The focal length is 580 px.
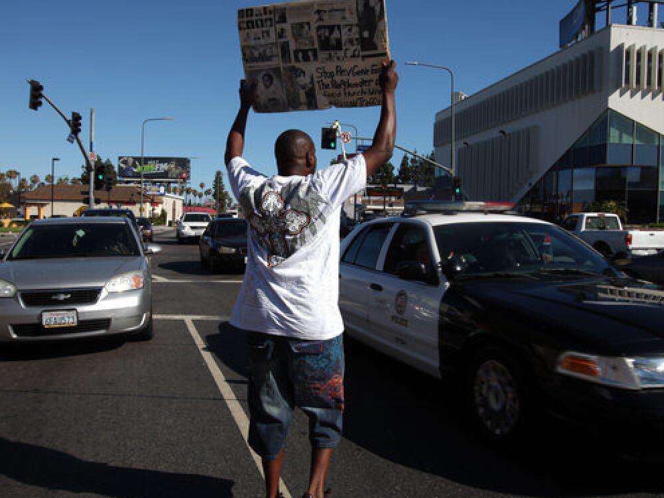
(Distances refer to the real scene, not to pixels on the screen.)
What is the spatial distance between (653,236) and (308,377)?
59.4 feet

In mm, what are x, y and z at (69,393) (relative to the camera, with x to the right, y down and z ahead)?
(-2152, 1179, 4735)

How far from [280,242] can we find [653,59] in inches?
1784

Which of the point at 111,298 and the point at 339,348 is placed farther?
the point at 111,298

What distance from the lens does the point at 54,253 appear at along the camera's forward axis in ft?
22.4

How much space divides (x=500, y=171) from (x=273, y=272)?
55581 mm

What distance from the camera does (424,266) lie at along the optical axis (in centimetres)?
440

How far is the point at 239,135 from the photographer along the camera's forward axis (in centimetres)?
285

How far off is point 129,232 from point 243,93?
15.9 feet

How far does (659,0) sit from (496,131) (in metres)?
19.1

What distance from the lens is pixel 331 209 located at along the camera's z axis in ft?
8.02

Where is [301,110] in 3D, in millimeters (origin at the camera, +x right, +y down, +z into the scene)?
(-174, -780, 3251)

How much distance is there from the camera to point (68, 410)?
4307 millimetres

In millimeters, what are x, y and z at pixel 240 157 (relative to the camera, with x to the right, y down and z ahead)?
(-440, -440, 2768)

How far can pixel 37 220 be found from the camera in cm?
768

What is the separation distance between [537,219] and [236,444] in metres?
3.23

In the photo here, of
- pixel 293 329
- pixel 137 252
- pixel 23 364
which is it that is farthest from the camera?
pixel 137 252

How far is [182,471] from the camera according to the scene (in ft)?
10.8

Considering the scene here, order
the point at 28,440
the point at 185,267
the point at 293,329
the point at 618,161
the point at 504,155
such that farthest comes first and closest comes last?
1. the point at 504,155
2. the point at 618,161
3. the point at 185,267
4. the point at 28,440
5. the point at 293,329

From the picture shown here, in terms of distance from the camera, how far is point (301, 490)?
3092mm

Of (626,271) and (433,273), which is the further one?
(626,271)

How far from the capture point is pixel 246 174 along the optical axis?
2598 millimetres

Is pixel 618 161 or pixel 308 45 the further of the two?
pixel 618 161
